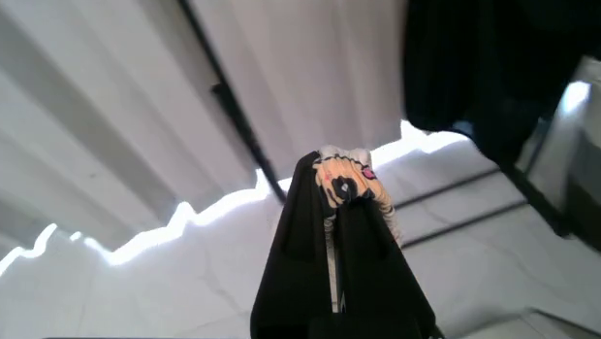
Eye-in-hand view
1. Taking the spot at (534, 85) as the reference, how far behind it is the spot at (418, 92) in depth?
[A] 0.162 meters
[B] 0.230 meters
[A]
2. Judging from the image, how far is the spot at (418, 92) from the spot at (79, 200)?
[A] 5.225 meters
[B] 0.557 meters
[C] 2.477 meters
[D] 1.174 meters
[D]
3. Measure the spot at (182, 203) to the spot at (534, 85), straight line.
[A] 0.704 meters
[B] 1.232 meters
[B]
4. The spot at (97, 206): less than 0.6 meters from camera?
[A] Yes
[B] No
[B]
5. Measured from the camera, is the spot at (182, 203) farther than the spot at (79, 200)?
[A] No
[B] Yes
[B]
6. What's the distance from my viewpoint to the spot at (91, 224)?
[A] 0.692 meters
[B] 3.615 meters
[C] 1.201 meters
[D] 2.084 meters
[C]
7. Depth reading at the spot at (519, 122)?
[A] 0.639 meters
[B] 1.403 meters
[C] 3.081 meters
[A]
